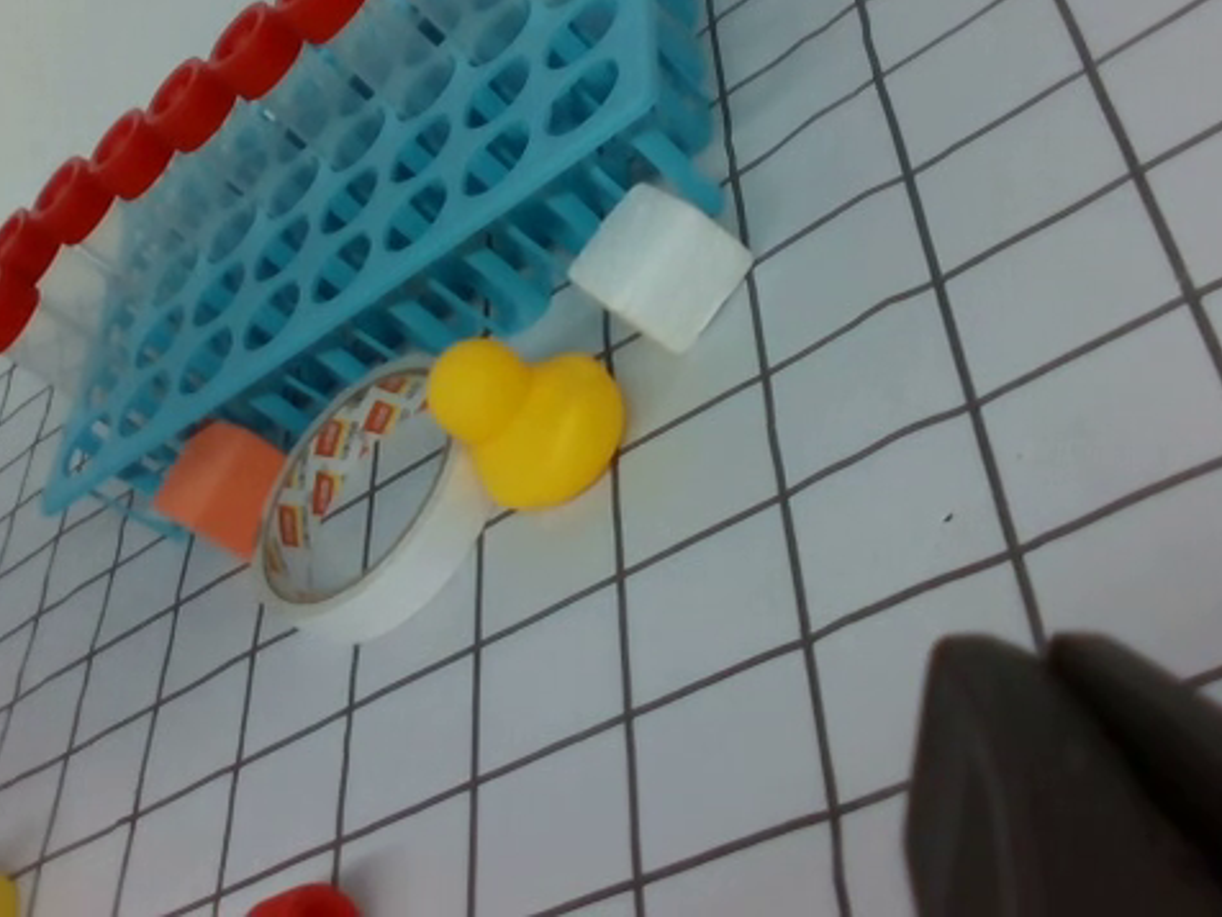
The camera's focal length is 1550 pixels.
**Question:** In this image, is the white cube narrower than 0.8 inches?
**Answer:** No.

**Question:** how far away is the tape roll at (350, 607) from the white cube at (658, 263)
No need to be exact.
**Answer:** I get 5 inches.

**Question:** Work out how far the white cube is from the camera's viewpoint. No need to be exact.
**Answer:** Approximately 15 inches.

